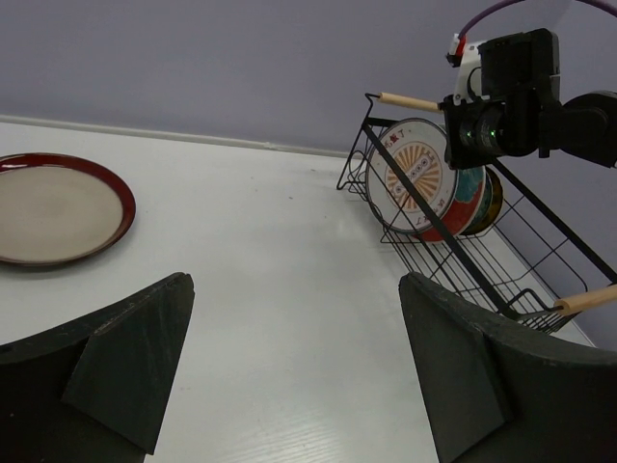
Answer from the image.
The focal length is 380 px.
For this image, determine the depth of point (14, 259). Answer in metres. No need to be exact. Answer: 0.41 m.
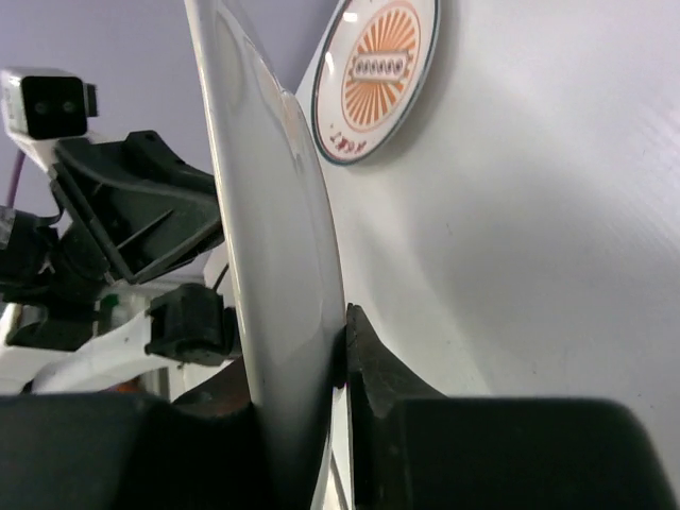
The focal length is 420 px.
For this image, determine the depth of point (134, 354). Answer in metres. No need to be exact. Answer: 0.47 m.
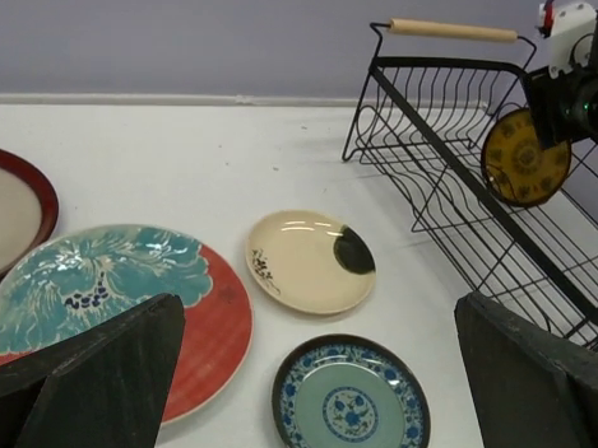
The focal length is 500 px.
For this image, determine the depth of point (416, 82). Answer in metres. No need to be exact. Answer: 0.84 m.
